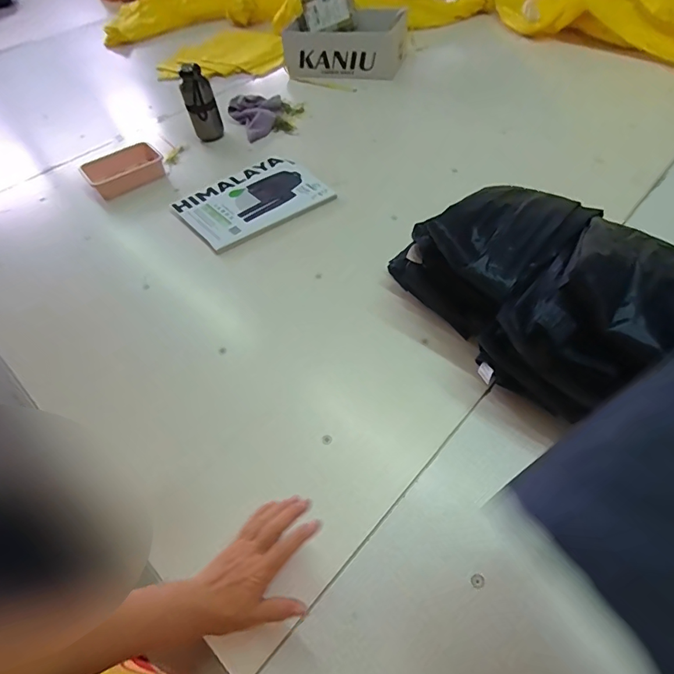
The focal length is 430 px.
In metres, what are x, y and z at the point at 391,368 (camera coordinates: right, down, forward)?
(0.085, 0.048, 0.649)

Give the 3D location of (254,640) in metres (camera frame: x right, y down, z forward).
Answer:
(-0.085, 0.315, 0.443)

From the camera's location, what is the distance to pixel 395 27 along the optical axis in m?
1.323

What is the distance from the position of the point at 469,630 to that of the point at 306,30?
62.86 inches

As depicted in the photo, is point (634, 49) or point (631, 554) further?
point (634, 49)

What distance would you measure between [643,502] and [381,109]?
1205 mm

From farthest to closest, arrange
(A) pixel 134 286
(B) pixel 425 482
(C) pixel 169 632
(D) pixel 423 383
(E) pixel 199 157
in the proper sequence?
1. (E) pixel 199 157
2. (A) pixel 134 286
3. (D) pixel 423 383
4. (B) pixel 425 482
5. (C) pixel 169 632

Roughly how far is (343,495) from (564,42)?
157.6cm

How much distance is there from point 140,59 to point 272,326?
5.465 feet

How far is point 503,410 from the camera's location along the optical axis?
22.94 inches

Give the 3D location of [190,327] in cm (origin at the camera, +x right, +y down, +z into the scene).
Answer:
(-24.8, -1.6, 74.0)

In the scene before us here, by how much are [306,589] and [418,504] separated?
0.524 ft

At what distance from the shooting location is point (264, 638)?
0.444 m

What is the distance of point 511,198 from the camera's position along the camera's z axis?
0.637 metres

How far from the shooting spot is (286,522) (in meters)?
0.451

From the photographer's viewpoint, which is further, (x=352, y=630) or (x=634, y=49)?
(x=634, y=49)

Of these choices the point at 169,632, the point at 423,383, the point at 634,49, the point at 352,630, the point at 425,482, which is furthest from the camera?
the point at 634,49

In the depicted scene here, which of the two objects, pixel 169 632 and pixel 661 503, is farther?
pixel 169 632

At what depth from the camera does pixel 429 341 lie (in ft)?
2.213

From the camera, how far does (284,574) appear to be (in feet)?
1.568

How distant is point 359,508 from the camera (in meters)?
0.523

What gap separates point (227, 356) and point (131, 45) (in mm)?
1678

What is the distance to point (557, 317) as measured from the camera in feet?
1.516
